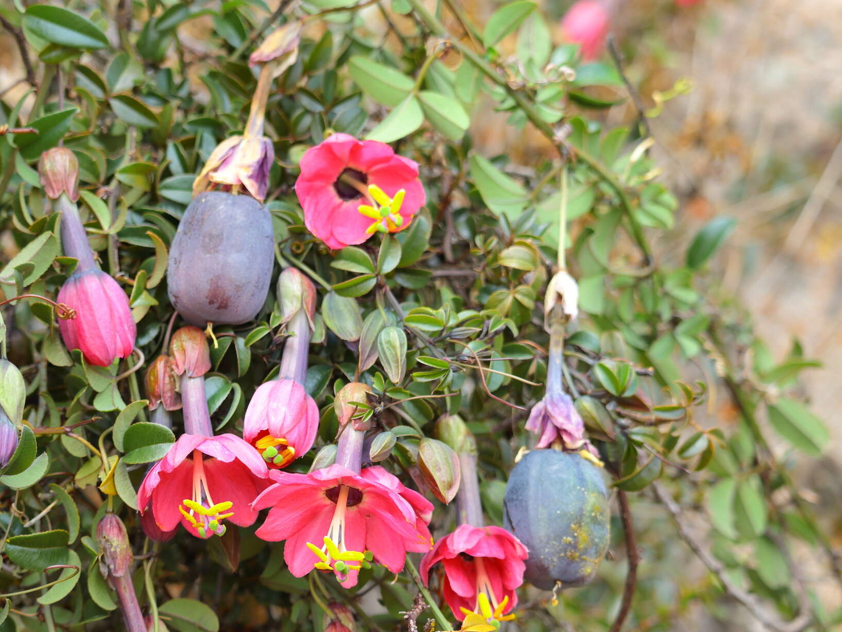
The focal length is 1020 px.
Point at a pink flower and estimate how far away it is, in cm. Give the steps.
Pixel: (339, 521)
Edge pixels: (252, 507), (432, 540)
Size in the image = sqrt((432 - 252)^2 + (540 - 507)^2) = 183 px
Physical size: about 5.8 cm
Distance = focal length * physical size / size in the image = 1020 * 5.8 / 183 = 32.3 cm
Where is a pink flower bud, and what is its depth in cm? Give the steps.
Pixel: (97, 317)
Edge pixels: (82, 272), (110, 364)
Size in the image = sqrt((110 - 82)^2 + (364 - 272)^2) = 96 px
Physical size: about 3.2 cm
Distance = focal length * physical size / size in the image = 1020 * 3.2 / 96 = 34.0 cm
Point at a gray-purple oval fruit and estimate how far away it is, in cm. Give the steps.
Pixel: (558, 516)
Edge pixels: (546, 448), (570, 585)
Size in the image = sqrt((570 - 546)^2 + (585 - 448)^2) = 139 px
Physical size: about 4.5 cm
Distance = focal length * physical size / size in the image = 1020 * 4.5 / 139 = 33.0 cm
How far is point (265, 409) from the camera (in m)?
0.321
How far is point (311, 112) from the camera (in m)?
0.417
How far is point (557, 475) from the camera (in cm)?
33.8
